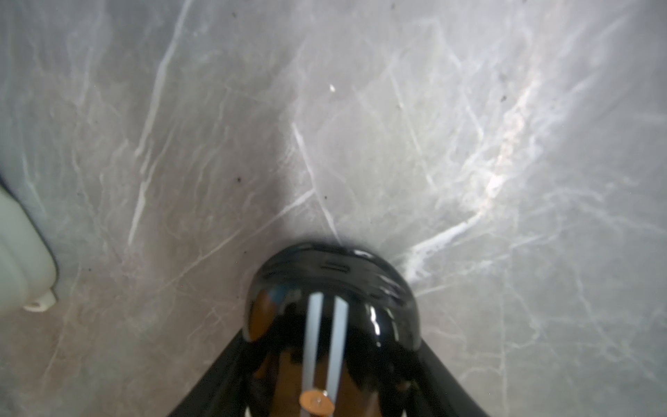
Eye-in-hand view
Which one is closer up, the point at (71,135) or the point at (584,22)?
the point at (584,22)
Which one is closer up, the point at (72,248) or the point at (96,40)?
the point at (96,40)
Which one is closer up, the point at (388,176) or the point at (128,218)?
the point at (388,176)
